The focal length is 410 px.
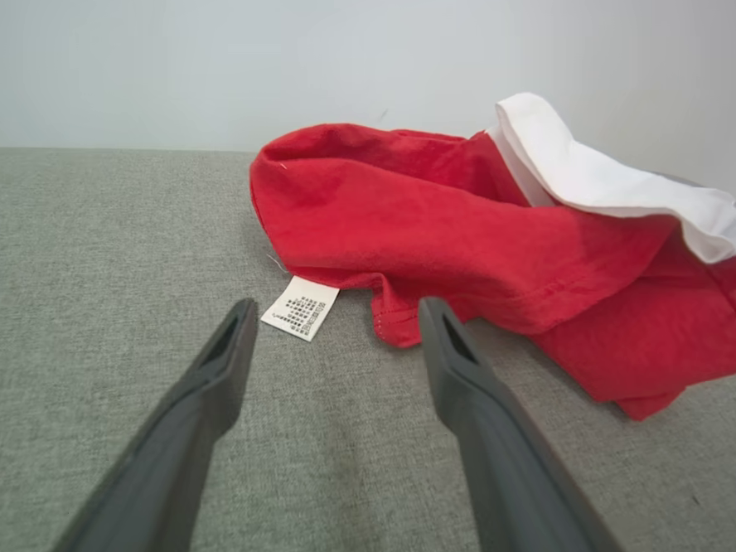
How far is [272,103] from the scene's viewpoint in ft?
1.580

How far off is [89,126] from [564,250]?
0.492m

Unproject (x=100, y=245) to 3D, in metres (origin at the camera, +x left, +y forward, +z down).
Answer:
(0.136, 0.193, -0.015)

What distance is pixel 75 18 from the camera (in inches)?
14.36

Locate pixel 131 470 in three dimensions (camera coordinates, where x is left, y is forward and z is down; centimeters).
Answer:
(3.6, 5.8, 3.0)

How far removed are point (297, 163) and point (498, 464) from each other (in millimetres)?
159

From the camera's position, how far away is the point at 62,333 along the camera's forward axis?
150mm

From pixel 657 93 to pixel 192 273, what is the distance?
797mm

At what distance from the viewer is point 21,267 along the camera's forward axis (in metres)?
0.172

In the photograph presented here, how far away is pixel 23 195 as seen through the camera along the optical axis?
0.219 metres

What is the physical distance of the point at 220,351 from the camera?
86 mm

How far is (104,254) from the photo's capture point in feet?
0.620

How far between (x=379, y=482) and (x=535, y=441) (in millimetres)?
86

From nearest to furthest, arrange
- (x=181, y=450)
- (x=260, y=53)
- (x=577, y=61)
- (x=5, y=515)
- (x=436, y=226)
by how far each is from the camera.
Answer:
(x=181, y=450), (x=5, y=515), (x=436, y=226), (x=260, y=53), (x=577, y=61)

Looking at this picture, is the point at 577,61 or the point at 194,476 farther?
the point at 577,61

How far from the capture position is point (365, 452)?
0.477ft

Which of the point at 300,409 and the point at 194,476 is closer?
the point at 194,476

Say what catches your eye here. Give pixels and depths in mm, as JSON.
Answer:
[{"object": "garment", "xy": [467, 231], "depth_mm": 180}]
